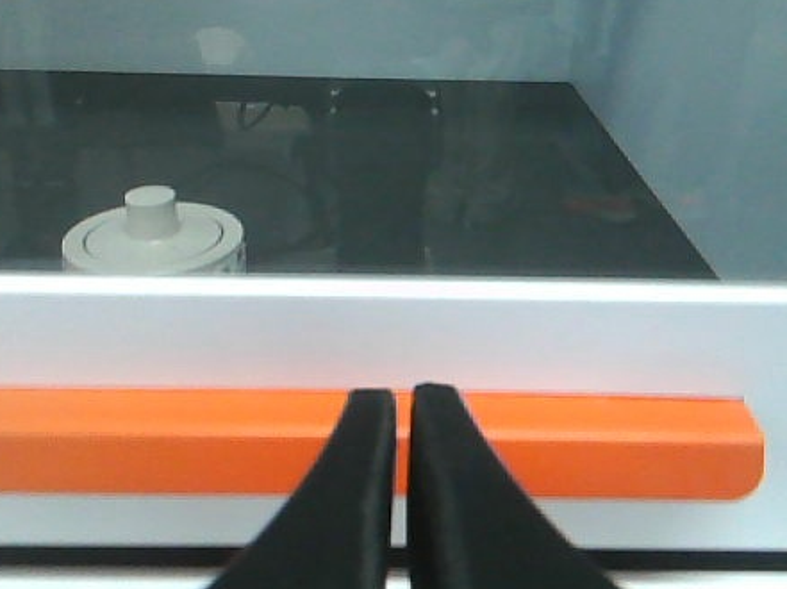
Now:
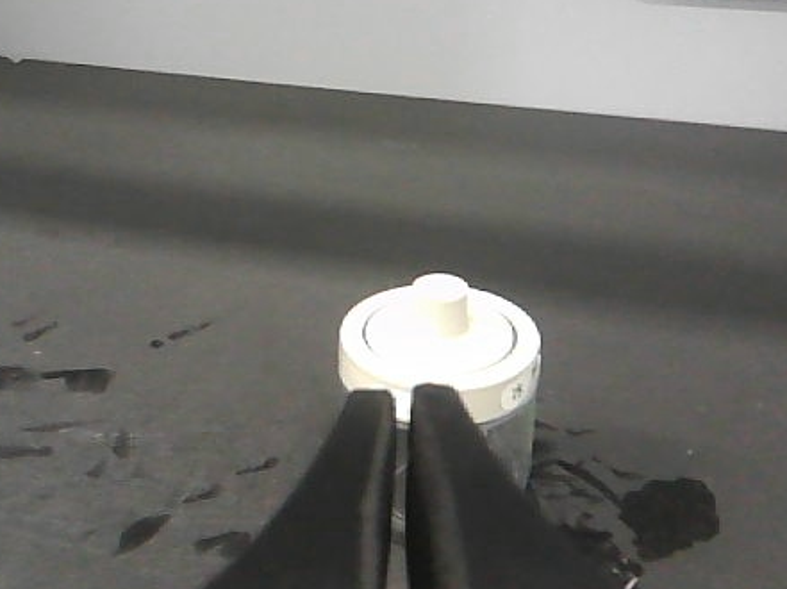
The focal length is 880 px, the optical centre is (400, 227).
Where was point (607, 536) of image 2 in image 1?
hidden
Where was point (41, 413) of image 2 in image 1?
out of view
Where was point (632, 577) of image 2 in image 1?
hidden
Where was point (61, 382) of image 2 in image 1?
out of view
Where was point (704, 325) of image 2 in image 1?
[401, 232]
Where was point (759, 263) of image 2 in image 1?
[446, 182]
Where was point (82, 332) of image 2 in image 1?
out of view
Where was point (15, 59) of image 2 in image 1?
out of view
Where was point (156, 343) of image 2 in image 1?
out of view
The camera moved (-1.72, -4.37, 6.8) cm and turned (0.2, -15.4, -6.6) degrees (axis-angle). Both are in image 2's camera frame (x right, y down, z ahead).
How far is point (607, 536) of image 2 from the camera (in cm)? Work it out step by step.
Same point in image 1: hidden, so can't triangulate
Estimated depth ≈ 37.0 cm
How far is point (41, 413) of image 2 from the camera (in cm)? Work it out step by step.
Same point in image 1: out of view, so can't triangulate
Estimated depth ≈ 43.5 cm
